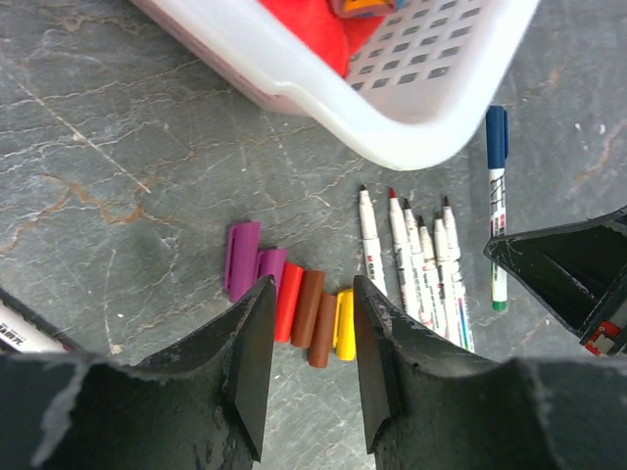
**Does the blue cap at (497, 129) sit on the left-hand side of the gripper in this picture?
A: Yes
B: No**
B

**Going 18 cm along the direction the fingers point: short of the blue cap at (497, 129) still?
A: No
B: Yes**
A

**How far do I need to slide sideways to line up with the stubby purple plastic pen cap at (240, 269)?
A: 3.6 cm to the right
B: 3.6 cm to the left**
B

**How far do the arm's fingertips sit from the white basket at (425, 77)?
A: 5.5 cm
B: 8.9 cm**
B

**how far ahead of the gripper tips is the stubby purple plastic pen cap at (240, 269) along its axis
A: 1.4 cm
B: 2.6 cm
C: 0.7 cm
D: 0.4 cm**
B

